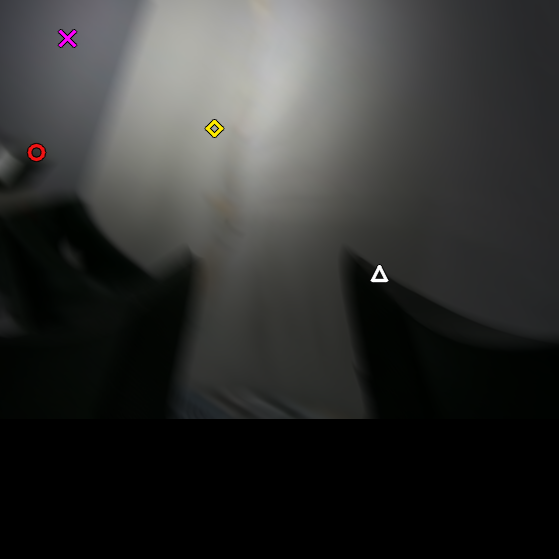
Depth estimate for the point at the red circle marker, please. 29.2 centimetres
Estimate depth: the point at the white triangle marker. 12.0 centimetres
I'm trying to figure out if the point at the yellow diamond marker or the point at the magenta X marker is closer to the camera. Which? the point at the yellow diamond marker
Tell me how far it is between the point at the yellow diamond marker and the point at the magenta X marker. 41.4 centimetres
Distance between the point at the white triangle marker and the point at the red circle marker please 30.9 centimetres
